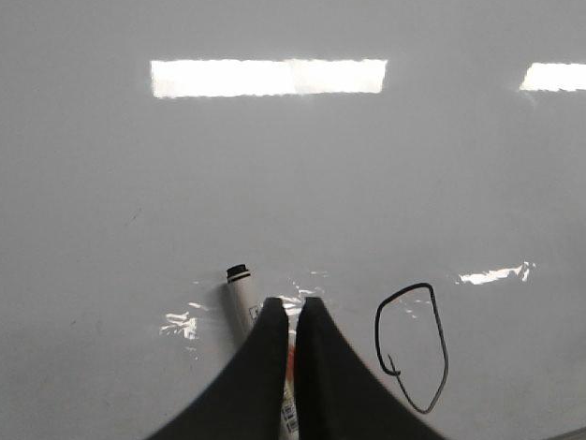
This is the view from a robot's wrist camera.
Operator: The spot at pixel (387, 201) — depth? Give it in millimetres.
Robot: 364 millimetres
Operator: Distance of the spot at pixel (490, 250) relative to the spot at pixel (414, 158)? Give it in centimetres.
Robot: 10 centimetres
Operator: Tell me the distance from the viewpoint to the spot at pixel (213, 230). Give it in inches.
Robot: 13 inches
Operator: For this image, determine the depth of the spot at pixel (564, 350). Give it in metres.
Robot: 0.38 metres
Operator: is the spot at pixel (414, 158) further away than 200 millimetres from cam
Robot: yes
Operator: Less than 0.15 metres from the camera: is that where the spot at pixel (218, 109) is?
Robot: no
